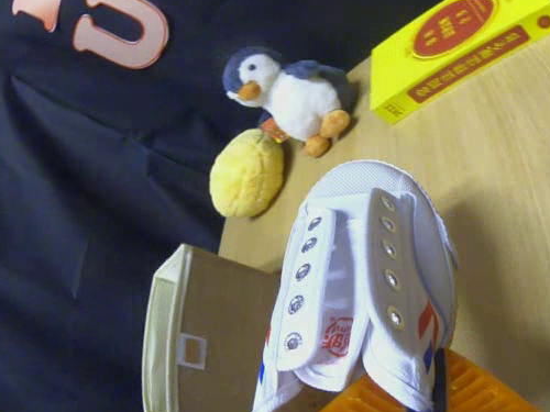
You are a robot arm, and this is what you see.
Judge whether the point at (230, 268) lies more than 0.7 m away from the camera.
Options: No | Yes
No
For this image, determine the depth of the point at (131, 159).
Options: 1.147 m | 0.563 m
1.147 m
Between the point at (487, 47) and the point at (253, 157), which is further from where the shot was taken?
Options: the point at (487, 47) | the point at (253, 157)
the point at (253, 157)
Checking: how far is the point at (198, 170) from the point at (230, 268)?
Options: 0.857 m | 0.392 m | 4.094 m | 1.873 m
0.857 m
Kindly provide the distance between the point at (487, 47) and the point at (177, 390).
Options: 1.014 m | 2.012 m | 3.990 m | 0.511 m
0.511 m
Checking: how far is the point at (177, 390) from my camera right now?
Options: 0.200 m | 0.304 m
0.304 m
